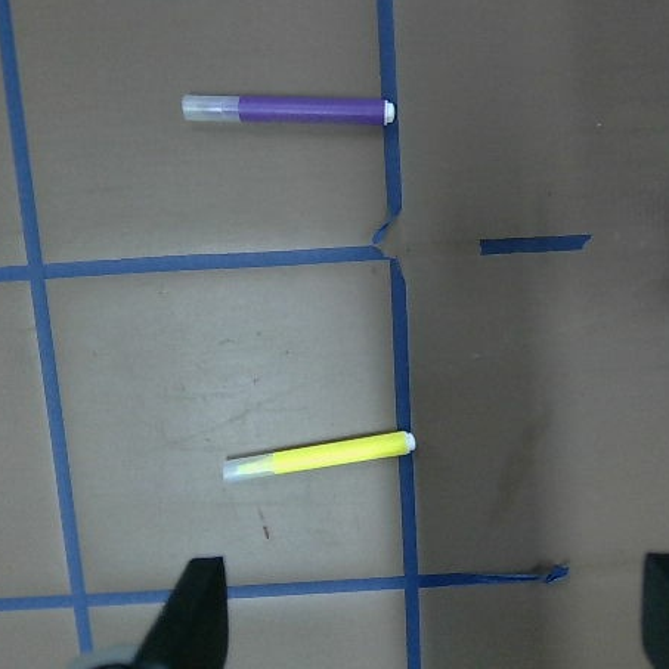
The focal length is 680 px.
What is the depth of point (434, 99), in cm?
44.0
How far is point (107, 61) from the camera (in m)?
0.432
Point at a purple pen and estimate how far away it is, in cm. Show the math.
Location: (208, 108)
Opposite edges: (182, 107), (394, 111)
Span in pixels = sqrt((394 - 182)^2 + (111 - 107)^2) = 212 px
Physical span ≈ 13.5 cm
Distance = focal length * physical span / span in pixels = 680 * 13.5 / 212 = 43.3 cm
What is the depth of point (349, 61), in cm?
43.5
